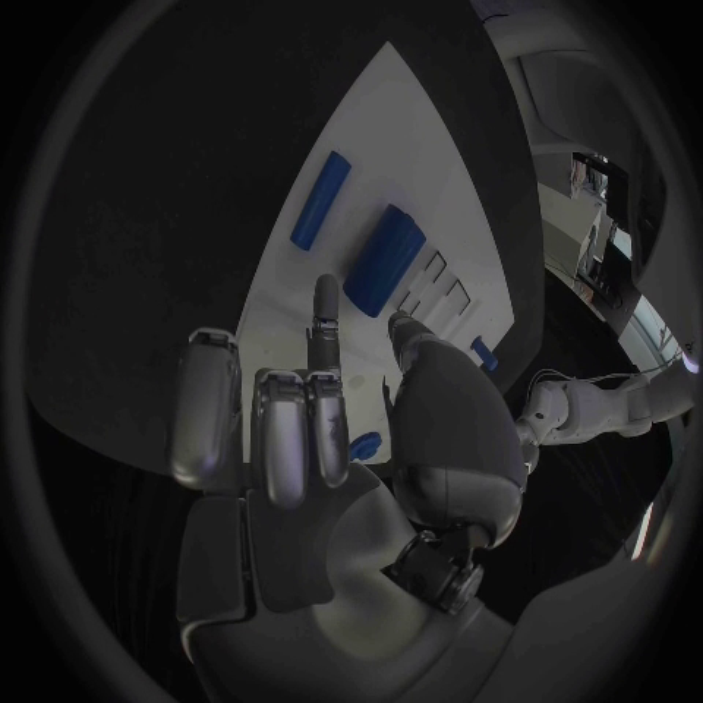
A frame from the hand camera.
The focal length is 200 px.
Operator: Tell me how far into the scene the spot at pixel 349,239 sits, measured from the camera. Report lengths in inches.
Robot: 5.2
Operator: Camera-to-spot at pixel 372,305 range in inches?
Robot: 5.2
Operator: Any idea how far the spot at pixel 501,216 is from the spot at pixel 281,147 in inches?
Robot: 8.9
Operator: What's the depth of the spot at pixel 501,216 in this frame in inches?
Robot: 6.4
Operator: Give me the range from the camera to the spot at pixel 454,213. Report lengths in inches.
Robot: 5.7
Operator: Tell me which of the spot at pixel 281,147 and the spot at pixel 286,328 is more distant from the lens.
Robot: spot at pixel 286,328
